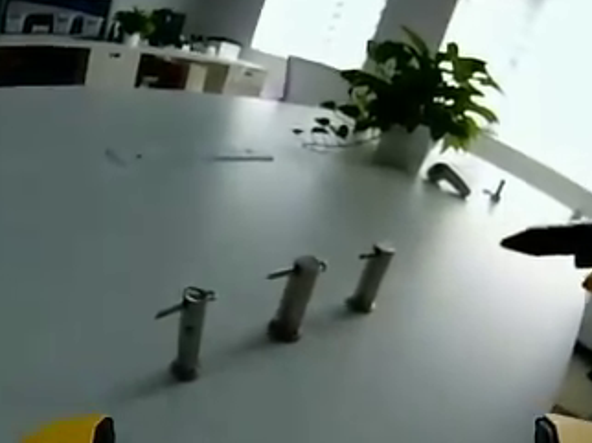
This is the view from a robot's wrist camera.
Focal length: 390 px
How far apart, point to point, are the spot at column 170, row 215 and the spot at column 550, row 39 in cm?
267.5cm.
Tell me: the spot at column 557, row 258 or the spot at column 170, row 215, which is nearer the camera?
The spot at column 170, row 215.
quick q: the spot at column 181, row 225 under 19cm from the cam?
Nope.
